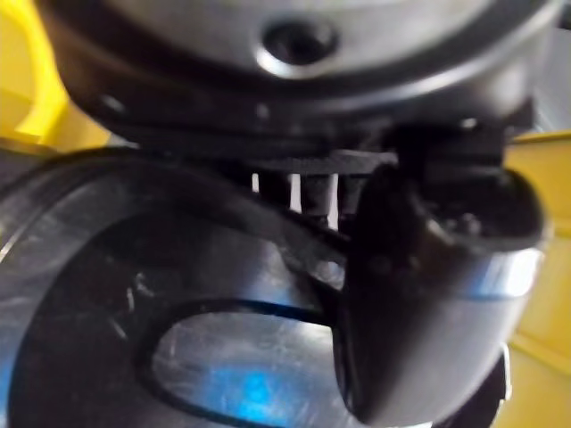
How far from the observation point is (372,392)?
6.3 centimetres

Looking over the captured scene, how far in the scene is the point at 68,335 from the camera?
0.240ft

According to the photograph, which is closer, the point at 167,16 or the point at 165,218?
the point at 167,16

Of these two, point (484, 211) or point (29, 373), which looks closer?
point (484, 211)

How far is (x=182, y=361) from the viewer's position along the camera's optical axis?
0.08 meters

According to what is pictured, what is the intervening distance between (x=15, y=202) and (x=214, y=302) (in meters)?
0.06

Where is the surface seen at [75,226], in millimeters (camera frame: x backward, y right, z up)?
(-69, -58, 0)

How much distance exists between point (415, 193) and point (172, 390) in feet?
0.29

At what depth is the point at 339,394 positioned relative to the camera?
83 millimetres

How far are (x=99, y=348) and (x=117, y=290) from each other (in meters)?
0.02

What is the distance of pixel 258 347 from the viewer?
0.08 m

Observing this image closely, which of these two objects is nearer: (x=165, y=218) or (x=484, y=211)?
(x=484, y=211)

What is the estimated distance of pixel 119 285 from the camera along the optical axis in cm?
7.4

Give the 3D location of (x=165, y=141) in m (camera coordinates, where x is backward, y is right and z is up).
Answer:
(-0.057, -0.028, 0.019)

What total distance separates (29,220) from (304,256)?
0.232ft

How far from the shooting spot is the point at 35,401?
0.239 ft

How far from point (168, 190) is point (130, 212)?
0.039ft

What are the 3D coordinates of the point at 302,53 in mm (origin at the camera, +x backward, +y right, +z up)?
(-43, 1, 28)

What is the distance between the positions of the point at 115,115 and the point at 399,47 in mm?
53

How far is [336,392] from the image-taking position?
0.08 m

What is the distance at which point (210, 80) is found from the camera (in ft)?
0.15
